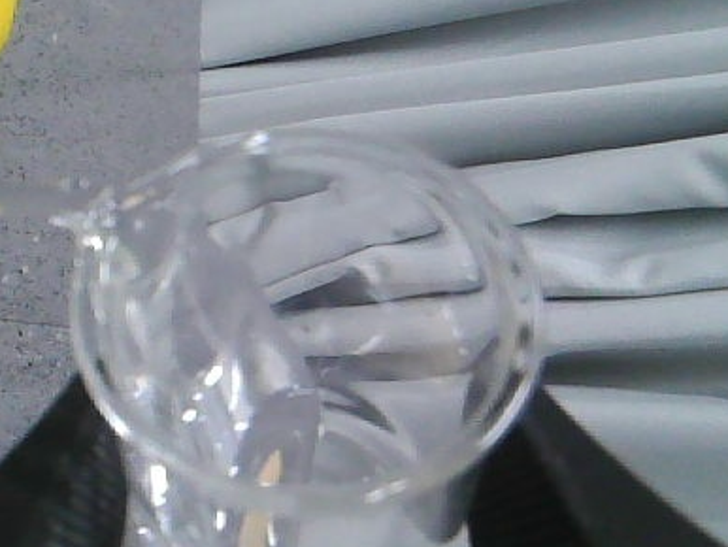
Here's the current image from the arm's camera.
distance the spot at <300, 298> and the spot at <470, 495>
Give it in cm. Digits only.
3.8

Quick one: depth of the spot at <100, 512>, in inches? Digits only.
4.0

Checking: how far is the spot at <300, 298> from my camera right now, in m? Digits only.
0.135

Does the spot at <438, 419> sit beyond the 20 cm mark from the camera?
No

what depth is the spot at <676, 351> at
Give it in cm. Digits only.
58.0

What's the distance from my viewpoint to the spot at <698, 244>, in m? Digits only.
0.585

